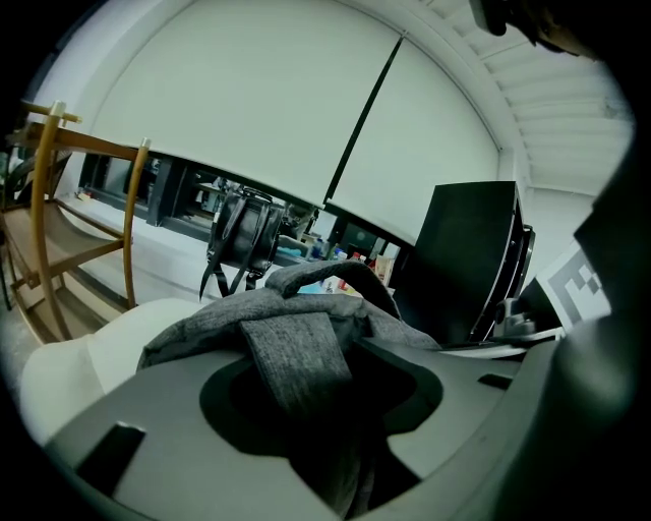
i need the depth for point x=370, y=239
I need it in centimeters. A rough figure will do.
The depth is 141 centimeters.
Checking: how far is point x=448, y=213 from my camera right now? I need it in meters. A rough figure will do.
It's roughly 0.49 meters from the lens.
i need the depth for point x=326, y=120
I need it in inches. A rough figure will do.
23 inches, roughly.
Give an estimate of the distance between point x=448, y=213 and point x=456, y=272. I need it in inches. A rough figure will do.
roughly 9 inches
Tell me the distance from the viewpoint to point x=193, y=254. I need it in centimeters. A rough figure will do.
Somewhere near 50 centimeters.
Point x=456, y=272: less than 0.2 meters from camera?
no
